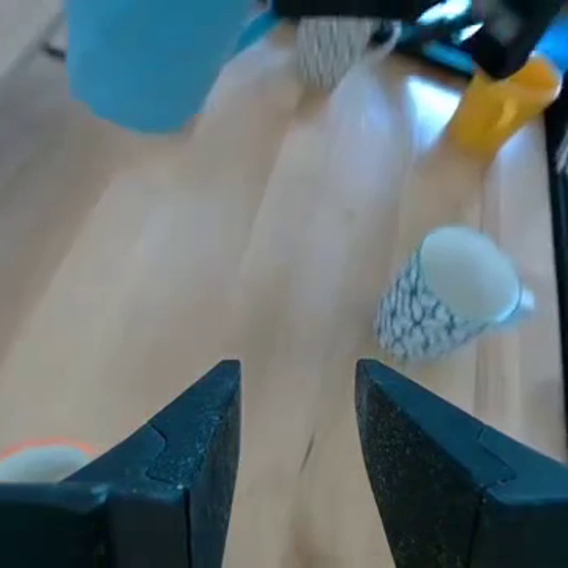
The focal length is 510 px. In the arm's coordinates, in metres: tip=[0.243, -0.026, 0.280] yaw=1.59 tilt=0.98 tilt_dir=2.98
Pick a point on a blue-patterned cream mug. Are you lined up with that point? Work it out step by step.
Blue-patterned cream mug: at (456, 294)
Spot straight below the gripper: (153, 554)
Error right in the image ≈ 0.203 m
Error up in the image ≈ 0.175 m
Image right, in the arm's axes = (cos(yaw), sin(yaw)) = (cos(1.59), sin(1.59)) = (-0.019, 1.000)
Image up, in the arm's axes = (-sin(yaw), cos(yaw)) = (-1.000, -0.019)
Move = error right × image right + error up × image up = 0.203 × (-0.019, 1.000) + 0.175 × (-1.000, -0.019) = (-0.179, 0.200) m
New position = tip + move = (0.243, -0.026) + (-0.179, 0.200) = (0.064, 0.174) m
Distance to move = √((-0.179)² + 0.200²) = 0.268 m
Lined up (within 0.02 m)? 0.268 ≥ 0.02, so no
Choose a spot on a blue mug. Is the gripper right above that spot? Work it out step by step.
Blue mug: at (152, 46)
Spot straight below the gripper: (153, 554)
Error right in the image ≈ -0.045 m
Error up in the image ≈ 0.159 m
Image right, in the arm's axes = (cos(yaw), sin(yaw)) = (cos(1.59), sin(1.59)) = (-0.019, 1.000)
Image up, in the arm's axes = (-sin(yaw), cos(yaw)) = (-1.000, -0.019)
Move = error right × image right + error up × image up = -0.045 × (-0.019, 1.000) + 0.159 × (-1.000, -0.019) = (-0.158, -0.048) m
New position = tip + move = (0.243, -0.026) + (-0.158, -0.048) = (0.085, -0.074) m
Distance to move = √((-0.158)² + (-0.048)²) = 0.165 m
Lined up (within 0.02 m)? 0.165 ≥ 0.02, so no
